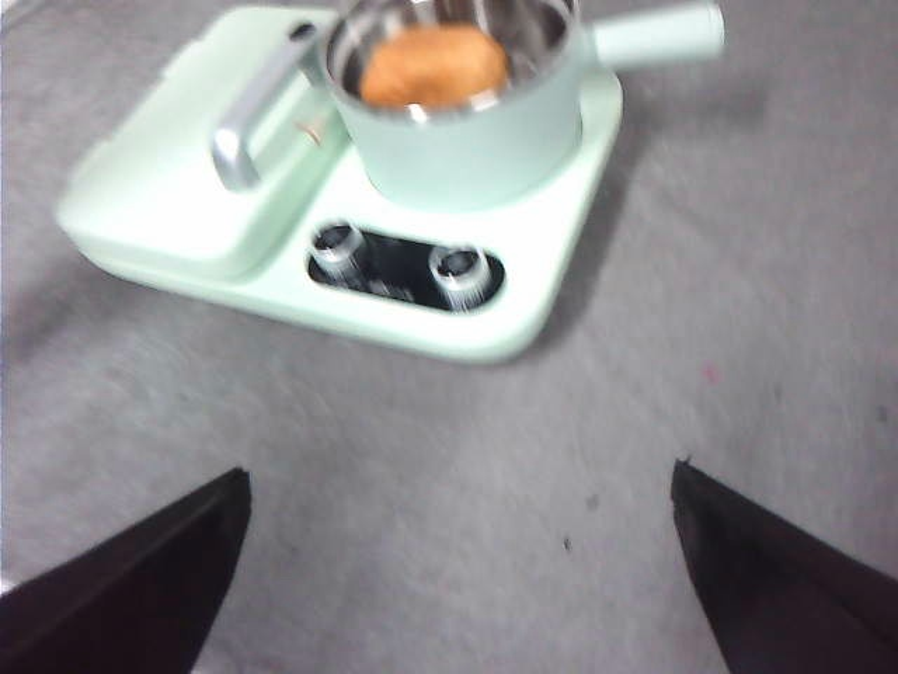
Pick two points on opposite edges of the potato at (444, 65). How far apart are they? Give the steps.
Physical size ≈ 8.8 cm
Edges: (361, 81), (504, 55)
Size in the image = √((504 - 361)² + (81 - 55)²) = 145 px
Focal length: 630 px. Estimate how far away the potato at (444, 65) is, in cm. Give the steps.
Distance from the camera = focal length × physical size / size in the image = 630 × 8.8 / 145 = 38.2 cm
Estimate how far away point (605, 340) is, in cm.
40.4
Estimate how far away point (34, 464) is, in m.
0.435
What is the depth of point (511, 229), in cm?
39.6
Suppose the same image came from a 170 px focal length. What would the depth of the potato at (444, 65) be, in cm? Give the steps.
Distance from the camera = focal length × physical size / size in the image = 170 × 8.8 / 145 = 10.3 cm
